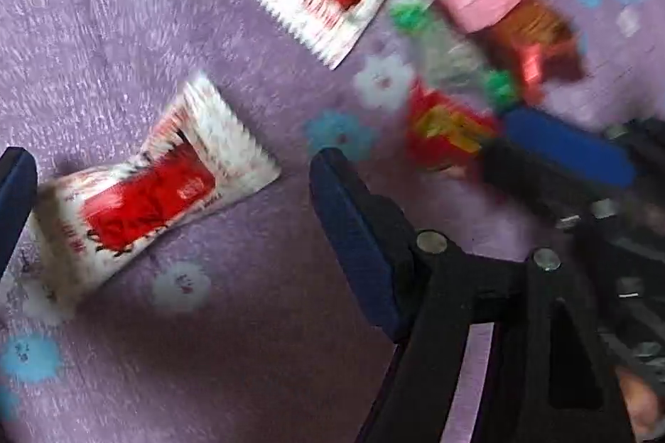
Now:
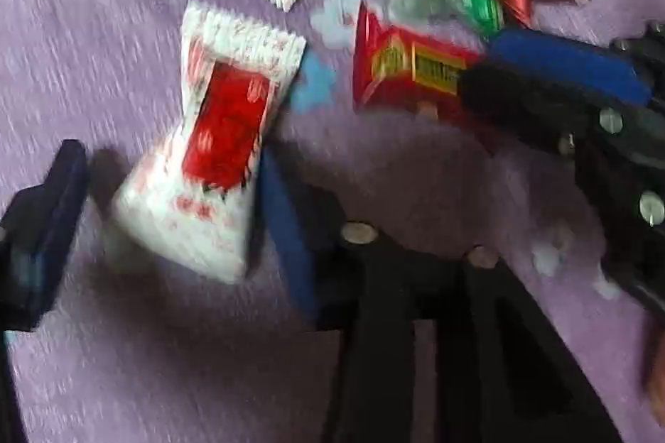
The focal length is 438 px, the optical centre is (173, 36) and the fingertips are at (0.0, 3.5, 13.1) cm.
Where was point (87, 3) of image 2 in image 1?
[138, 39]
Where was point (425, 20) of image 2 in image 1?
[453, 92]
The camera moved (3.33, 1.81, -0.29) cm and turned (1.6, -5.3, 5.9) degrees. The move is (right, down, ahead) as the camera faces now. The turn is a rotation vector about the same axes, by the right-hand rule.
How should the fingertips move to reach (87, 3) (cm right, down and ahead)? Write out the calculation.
Match in image 1: (138, 39)
Lens distortion: small
Corrected for the turn = (138, 39) rotated by (-1.6, 5.3, -5.9) degrees = (180, 53)
Parallax in x = 180 - 87 = 93 px
Pixels from centre = 180 - 173 = 7 px
Depth = (focal length · move right - pixels from centre · move ahead) / parallax = (438 · 3.33 - 7 · (-0.29)) / 93 = (1458.54 - (-2.03)) / 93 = 1460.57 / 93 = 15.7 cm
Right of the camera = (x - centre x) · depth / focal length = (87 - 173) · 15.7 / 438 = -3.1 cm
Down from the camera = (y - centre y) · depth / focal length = (3 - 36) · 15.7 / 438 = -1.2 cm
Offset = (right, down, depth) - fingertips = (-3.1, -1.2, 15.7) - (0.0, 3.5, 13.1) = (-3.1, -4.7, 2.6) cm
Between the fingers? no
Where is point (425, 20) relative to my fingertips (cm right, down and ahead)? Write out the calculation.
Match in image 1: (453, 92)
Lens distortion: too large to triangulate
Depth by eye ≈ 13.8 cm
Right of the camera ≈ 9.0 cm
Down from the camera ≈ -0.5 cm
Offset = (right, down, depth) - fingertips = (9.0, -0.5, 13.8) - (0.0, 3.5, 13.1) = (9.0, -4.0, 0.7) cm
Between the fingers? no
